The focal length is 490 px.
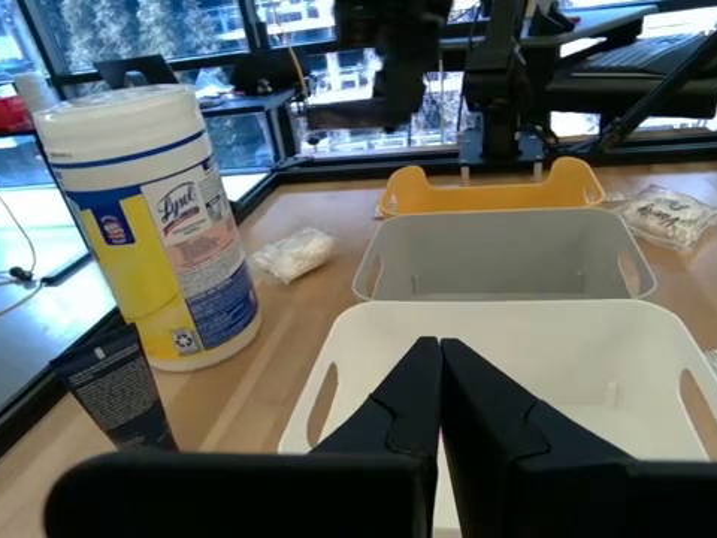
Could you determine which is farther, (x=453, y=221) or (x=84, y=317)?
(x=84, y=317)

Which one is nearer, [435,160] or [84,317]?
[84,317]

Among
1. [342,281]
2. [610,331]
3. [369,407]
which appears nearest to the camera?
[369,407]

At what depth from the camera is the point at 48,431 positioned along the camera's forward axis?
1.227 ft

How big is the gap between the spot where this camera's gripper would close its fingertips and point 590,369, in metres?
0.220

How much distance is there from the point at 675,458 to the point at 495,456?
245mm

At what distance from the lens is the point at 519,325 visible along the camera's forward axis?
0.922ft

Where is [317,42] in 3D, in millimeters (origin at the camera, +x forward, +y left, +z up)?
(3222, 267, 1494)

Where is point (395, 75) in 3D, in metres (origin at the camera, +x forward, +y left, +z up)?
(0.458, -0.035, 0.183)

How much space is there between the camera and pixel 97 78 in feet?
12.021

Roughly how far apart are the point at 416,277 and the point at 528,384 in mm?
157

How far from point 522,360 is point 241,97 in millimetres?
2118

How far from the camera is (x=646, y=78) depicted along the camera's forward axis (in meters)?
0.828

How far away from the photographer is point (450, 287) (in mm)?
432

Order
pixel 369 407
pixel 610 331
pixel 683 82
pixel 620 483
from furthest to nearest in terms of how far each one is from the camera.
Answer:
pixel 683 82 → pixel 610 331 → pixel 369 407 → pixel 620 483

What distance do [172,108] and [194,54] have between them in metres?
3.529

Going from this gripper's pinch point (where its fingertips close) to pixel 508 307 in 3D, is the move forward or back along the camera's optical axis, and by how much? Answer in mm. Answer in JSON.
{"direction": "forward", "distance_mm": 170}

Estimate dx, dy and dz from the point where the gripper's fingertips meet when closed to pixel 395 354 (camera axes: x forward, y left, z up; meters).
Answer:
(0.199, -0.006, -0.035)

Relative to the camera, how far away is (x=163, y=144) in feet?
1.100

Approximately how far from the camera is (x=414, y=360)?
0.090 meters

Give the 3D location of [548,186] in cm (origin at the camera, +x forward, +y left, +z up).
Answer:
(52.4, -21.2, 9.2)

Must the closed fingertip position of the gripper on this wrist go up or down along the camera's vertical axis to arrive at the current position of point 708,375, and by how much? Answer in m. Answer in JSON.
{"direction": "down", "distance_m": 0.030}

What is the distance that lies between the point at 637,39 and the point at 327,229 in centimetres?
98.4

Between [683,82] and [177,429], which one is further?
[683,82]

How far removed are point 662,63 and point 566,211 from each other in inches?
27.79

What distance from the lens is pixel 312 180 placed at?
0.815m

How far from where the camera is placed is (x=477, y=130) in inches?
31.07
